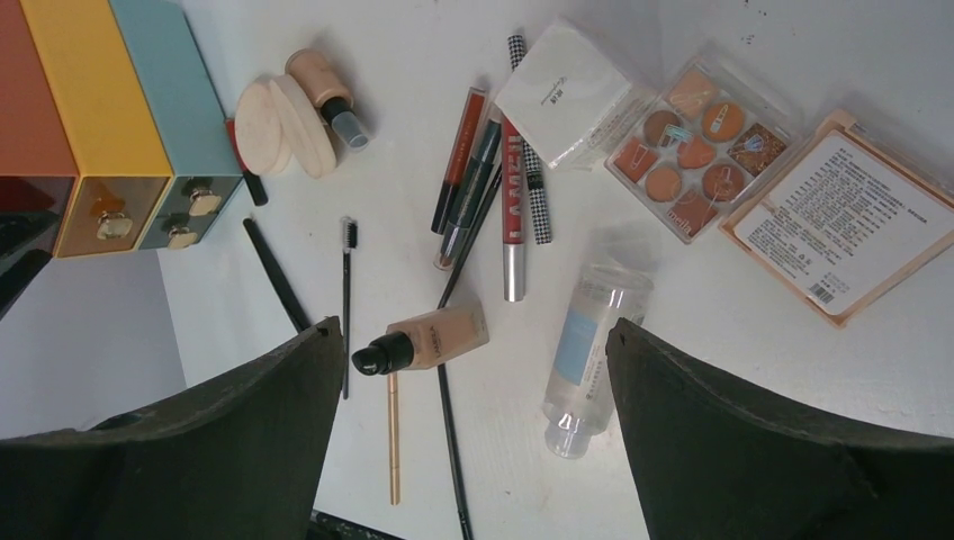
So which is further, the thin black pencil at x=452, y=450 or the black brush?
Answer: The black brush.
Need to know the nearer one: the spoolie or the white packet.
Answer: The white packet.
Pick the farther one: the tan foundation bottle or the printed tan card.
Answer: The tan foundation bottle.
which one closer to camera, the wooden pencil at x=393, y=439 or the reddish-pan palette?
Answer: The reddish-pan palette.
